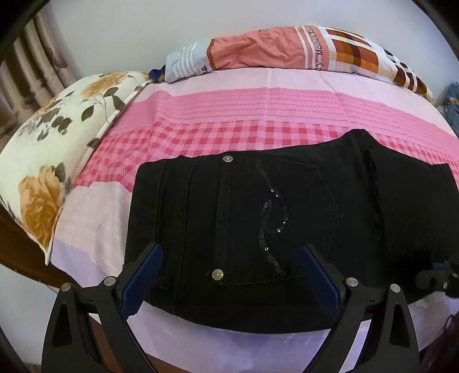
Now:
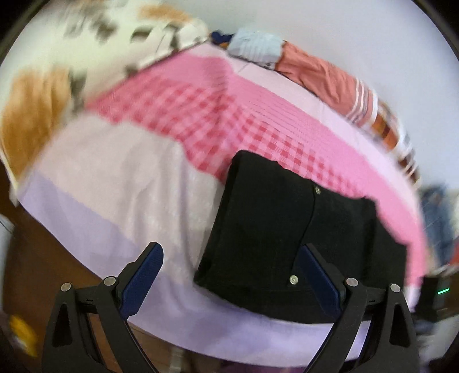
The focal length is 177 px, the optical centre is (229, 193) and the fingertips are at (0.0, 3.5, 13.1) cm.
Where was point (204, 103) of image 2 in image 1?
[144, 139]
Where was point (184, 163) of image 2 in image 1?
[124, 195]
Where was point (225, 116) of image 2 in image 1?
[151, 141]
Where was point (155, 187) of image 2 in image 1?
[108, 221]
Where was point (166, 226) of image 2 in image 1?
[114, 247]
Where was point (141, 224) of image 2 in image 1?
[101, 250]
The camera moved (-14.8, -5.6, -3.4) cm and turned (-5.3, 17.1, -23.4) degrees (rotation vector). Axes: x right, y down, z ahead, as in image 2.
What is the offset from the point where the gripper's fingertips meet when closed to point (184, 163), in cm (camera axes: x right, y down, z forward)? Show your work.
In image 1: (124, 195)
Lens distortion: too large to triangulate
Depth by eye: about 20.9 cm
Right of the camera: about -5.5 cm
Down from the camera: about -3.7 cm
Offset = (right, down, depth) - fingertips = (-5.5, -3.7, 20.9) - (0.0, 3.5, 13.1) = (-5.5, -7.2, 7.8) cm
Between the fingers? no
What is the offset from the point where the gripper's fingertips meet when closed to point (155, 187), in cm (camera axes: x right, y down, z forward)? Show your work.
In image 1: (108, 221)
Lens distortion: too large to triangulate
Depth by eye: about 18.4 cm
Right of the camera: about -8.3 cm
Down from the camera: about -0.6 cm
Offset = (right, down, depth) - fingertips = (-8.3, -0.6, 18.4) - (0.0, 3.5, 13.1) = (-8.3, -4.1, 5.3) cm
Between the fingers? no
